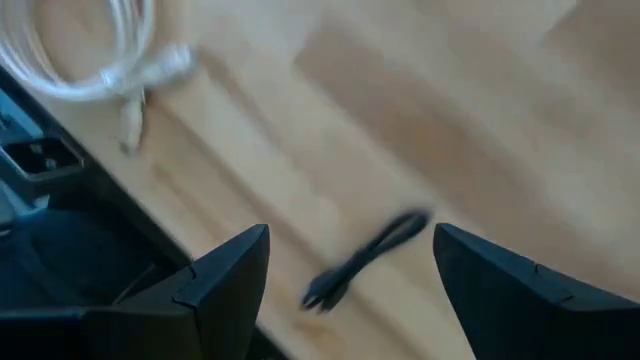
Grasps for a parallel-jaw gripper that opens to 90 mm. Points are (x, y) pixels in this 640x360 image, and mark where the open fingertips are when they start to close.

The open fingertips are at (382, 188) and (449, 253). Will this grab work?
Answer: No

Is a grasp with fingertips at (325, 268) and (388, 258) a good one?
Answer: No

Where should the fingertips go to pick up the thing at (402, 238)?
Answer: [[341, 245], [372, 280]]

